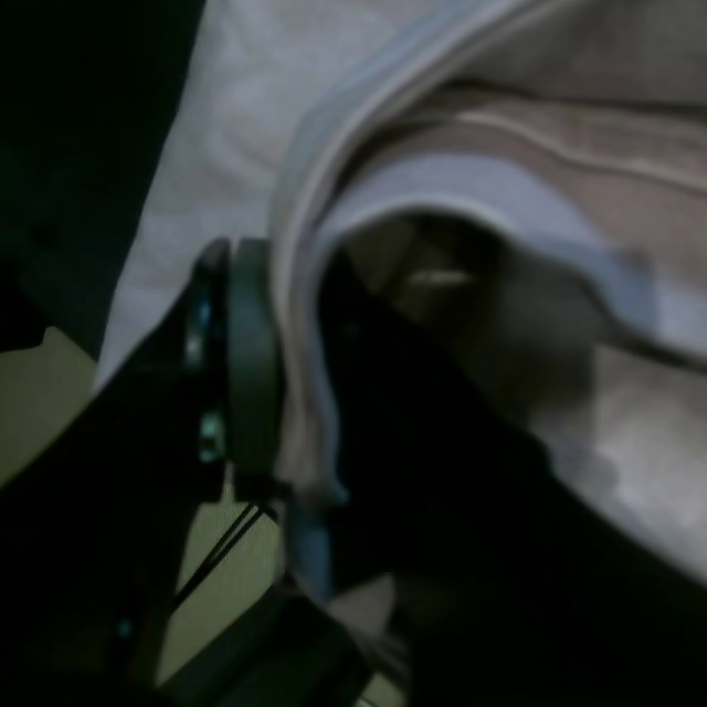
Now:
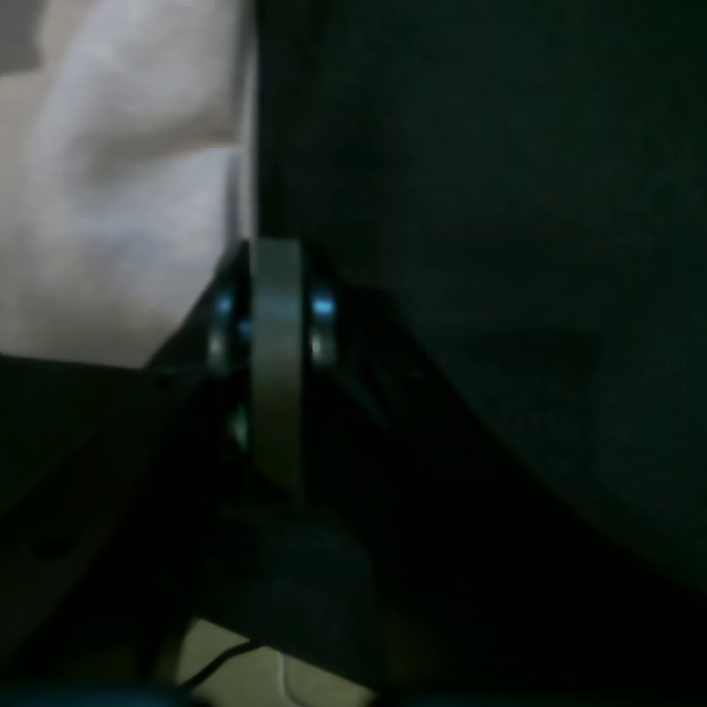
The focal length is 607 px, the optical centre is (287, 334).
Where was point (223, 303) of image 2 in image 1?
on the gripper
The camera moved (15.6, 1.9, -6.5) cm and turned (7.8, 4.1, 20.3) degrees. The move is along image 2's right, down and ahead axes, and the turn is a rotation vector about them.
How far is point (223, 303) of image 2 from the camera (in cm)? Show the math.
In image 1: it moves with the camera, so can't triangulate
Estimated depth ≈ 9.6 cm
